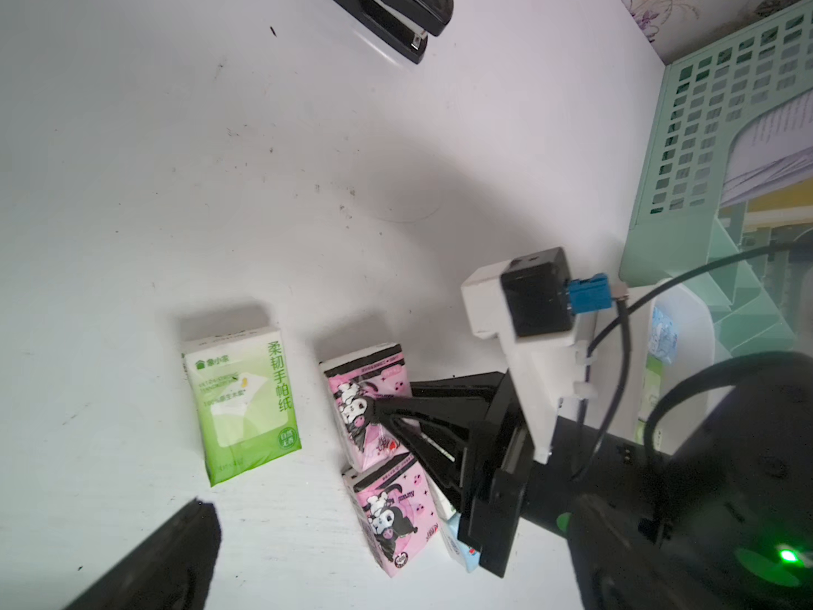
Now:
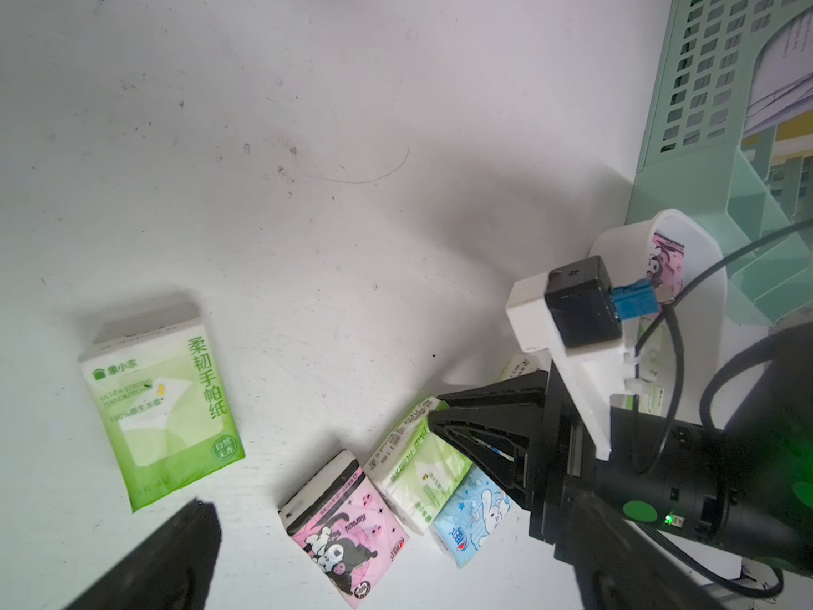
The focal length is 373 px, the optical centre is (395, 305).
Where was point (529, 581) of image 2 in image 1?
[526, 597]
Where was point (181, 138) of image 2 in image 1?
[268, 177]
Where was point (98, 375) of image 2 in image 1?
[200, 365]
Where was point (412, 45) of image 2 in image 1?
[450, 113]
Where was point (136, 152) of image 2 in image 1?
[233, 186]
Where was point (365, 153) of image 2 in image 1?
[408, 198]
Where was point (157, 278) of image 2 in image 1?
[239, 290]
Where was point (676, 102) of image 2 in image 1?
[664, 172]
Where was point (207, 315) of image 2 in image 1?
[275, 324]
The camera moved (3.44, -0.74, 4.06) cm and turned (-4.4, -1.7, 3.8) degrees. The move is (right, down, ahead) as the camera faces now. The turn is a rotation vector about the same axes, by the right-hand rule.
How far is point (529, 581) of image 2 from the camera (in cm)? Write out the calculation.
In image 1: (526, 597)
Lens distortion: small, but non-square pixels can throw off triangulation
Depth by eye: about 35.1 cm
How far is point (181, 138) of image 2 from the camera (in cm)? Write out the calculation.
In image 1: (268, 177)
Lens distortion: small, but non-square pixels can throw off triangulation
Depth by eye: about 20.6 cm
